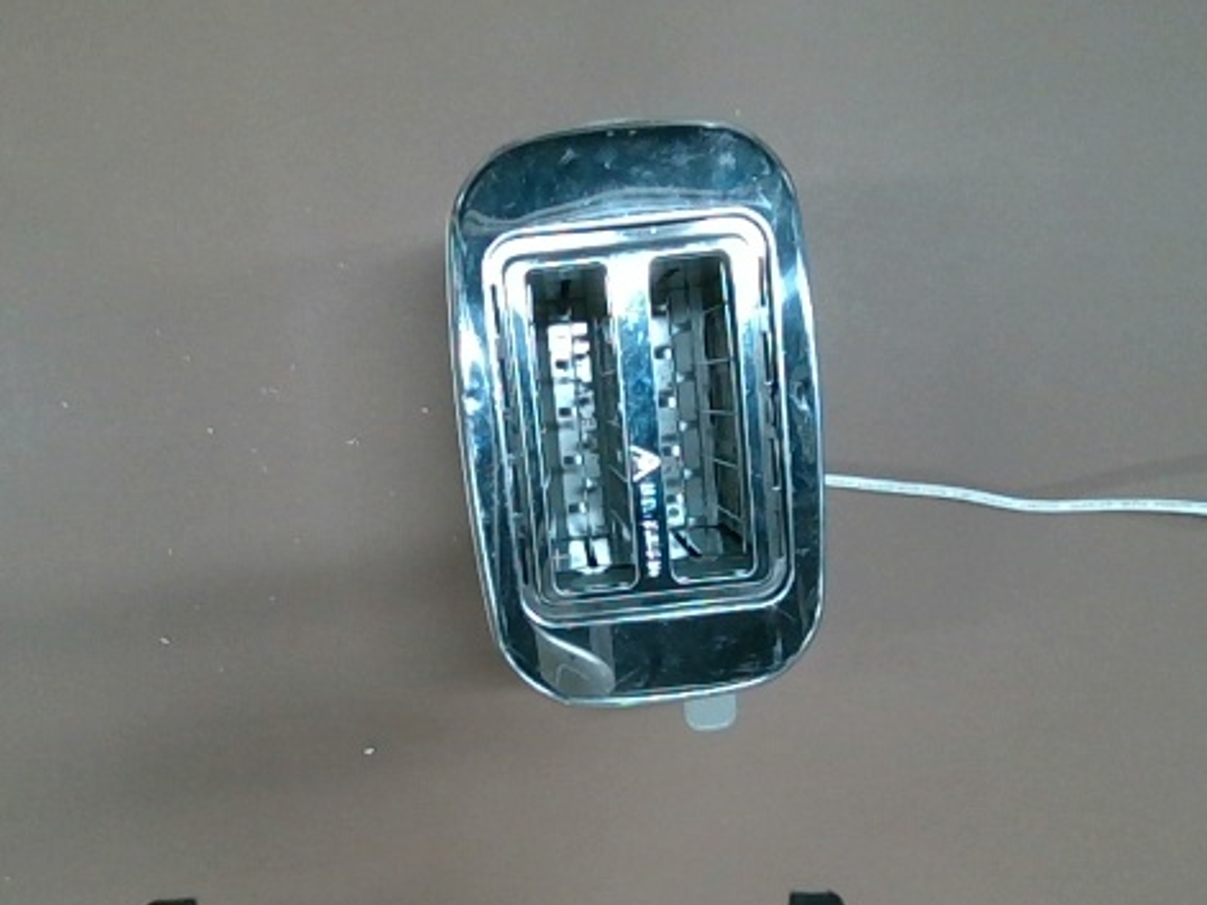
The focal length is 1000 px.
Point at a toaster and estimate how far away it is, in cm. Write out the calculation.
Location: (631, 408)
Edges: (612, 127), (664, 699)
Apparent span = √((664 - 612)² + (699 - 127)²) = 574 px
Real span ≈ 24.7 cm
Distance from the camera = focal length × real span / apparent span = 1000 × 24.7 / 574 = 43.0 cm
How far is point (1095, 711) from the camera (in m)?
0.636
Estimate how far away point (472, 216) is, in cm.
41.2
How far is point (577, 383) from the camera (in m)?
0.453
